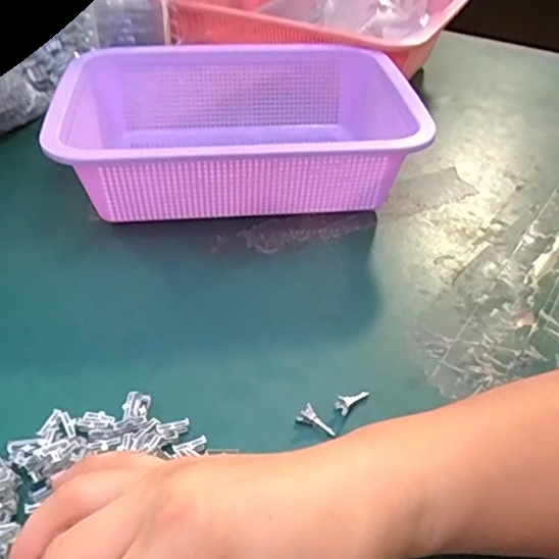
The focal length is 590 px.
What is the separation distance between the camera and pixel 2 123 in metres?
0.507

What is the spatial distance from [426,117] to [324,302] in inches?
6.01

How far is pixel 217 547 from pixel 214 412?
5.72 inches

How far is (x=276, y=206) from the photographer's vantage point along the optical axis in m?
0.431

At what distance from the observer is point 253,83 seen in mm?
523

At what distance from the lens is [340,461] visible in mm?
200

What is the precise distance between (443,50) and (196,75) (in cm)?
30.8

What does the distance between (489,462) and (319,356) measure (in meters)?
0.142

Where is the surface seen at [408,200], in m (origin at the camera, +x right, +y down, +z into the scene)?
(0.102, -0.063, 0.468)

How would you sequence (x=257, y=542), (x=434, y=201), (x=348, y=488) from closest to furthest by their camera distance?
(x=257, y=542)
(x=348, y=488)
(x=434, y=201)

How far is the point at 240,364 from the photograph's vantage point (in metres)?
0.336

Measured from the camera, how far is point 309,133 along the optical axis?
545mm

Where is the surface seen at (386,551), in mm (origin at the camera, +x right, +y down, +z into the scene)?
(34, 88, 190)

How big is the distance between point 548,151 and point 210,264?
0.339m

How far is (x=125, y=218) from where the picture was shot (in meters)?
0.424

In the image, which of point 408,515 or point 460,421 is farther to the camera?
point 460,421

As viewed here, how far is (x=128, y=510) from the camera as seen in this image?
188 mm

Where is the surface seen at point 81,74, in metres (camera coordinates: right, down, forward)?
(-0.156, -0.160, 0.463)

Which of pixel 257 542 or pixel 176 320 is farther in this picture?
pixel 176 320

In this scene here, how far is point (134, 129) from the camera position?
20.54 inches

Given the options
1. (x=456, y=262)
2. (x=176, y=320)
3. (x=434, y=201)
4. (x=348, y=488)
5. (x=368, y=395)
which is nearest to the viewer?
(x=348, y=488)

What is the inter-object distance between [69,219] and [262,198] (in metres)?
0.144

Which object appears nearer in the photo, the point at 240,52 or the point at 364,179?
the point at 364,179
